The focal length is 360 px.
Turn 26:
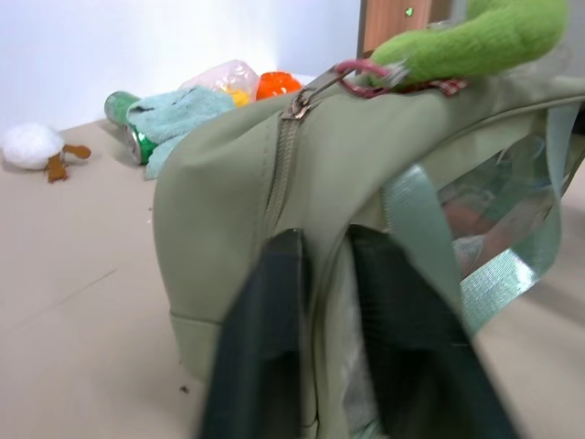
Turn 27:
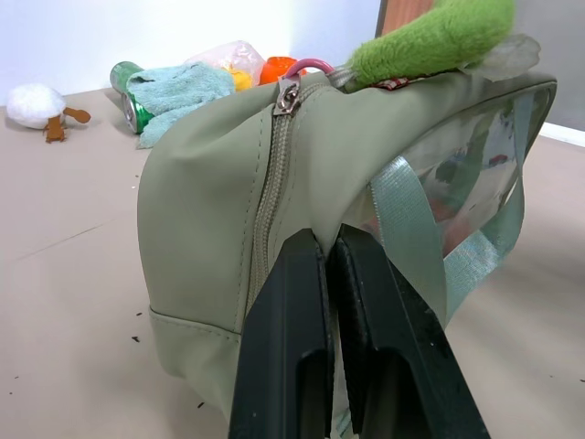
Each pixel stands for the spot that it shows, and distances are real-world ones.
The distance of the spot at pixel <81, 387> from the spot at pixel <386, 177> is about 0.189 meters.
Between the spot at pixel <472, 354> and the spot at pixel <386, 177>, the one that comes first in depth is the spot at pixel <386, 177>.
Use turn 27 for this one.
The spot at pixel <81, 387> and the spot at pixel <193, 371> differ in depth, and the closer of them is the spot at pixel <193, 371>.
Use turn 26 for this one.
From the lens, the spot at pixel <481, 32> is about 0.106 meters away.
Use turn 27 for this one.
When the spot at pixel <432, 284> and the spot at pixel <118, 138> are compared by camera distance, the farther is the spot at pixel <118, 138>.
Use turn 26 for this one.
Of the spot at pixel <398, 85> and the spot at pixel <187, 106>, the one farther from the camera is the spot at pixel <187, 106>.
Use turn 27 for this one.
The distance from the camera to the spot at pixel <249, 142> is 0.115 meters.
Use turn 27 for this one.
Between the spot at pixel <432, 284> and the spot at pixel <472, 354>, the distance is 0.126 meters.
